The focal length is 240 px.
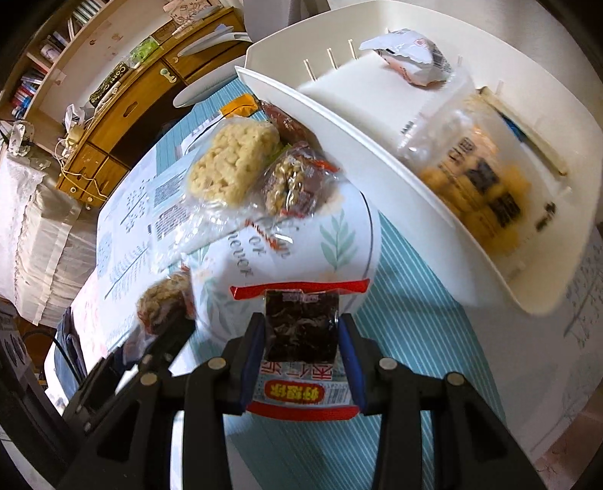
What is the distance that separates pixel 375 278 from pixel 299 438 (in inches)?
5.82

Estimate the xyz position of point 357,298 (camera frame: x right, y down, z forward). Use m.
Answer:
(0.042, 0.040, 0.167)

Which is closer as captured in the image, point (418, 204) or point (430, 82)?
point (418, 204)

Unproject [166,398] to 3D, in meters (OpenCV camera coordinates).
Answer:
(-0.047, 0.052, 0.058)

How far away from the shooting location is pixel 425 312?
0.484 feet

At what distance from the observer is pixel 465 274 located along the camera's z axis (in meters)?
0.097

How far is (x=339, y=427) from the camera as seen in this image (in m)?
0.138

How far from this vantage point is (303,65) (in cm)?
22.9

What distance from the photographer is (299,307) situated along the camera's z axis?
0.112m

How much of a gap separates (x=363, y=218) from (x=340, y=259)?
0.038 meters

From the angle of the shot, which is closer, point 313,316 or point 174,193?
point 313,316

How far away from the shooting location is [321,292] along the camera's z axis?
115 mm

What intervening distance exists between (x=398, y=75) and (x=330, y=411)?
0.342 m

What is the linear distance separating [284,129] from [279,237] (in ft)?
0.314

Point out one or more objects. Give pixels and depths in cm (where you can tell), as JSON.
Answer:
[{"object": "white bin", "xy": [339, 110]}, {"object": "yellow snack bag", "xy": [479, 182], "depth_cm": 9.8}, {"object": "white pouch", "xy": [410, 60]}]

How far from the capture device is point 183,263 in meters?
0.233

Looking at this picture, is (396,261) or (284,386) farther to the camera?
(396,261)

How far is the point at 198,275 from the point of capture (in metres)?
0.220
